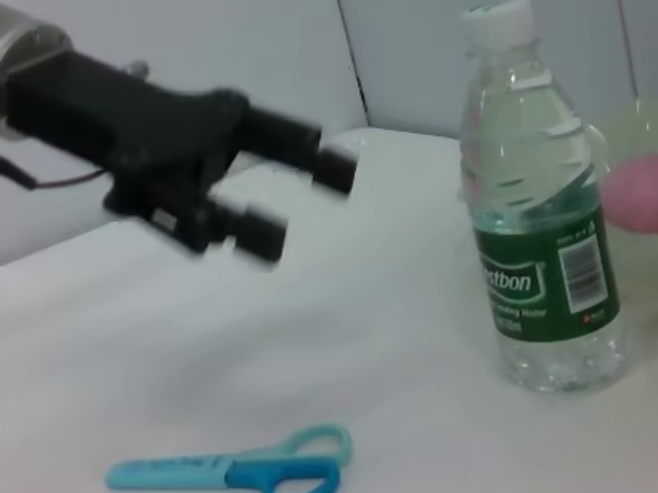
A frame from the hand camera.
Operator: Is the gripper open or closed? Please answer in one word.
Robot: Open
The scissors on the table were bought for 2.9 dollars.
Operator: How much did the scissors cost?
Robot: The scissors cost 2.9 dollars.
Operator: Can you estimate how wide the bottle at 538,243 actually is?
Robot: 0.060 meters or so.
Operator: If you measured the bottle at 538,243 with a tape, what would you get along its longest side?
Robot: Roughly 0.180 meters.
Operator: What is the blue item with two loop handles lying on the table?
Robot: A pair of scissors
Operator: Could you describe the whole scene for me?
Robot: A black robotic gripper reaches in from the left over a white tabletop. A clear plastic water bottle with a green label stands on the right, with a pink rounded object partly visible beside it, and blue scissors lie near the front. Pale grey panels form the background.
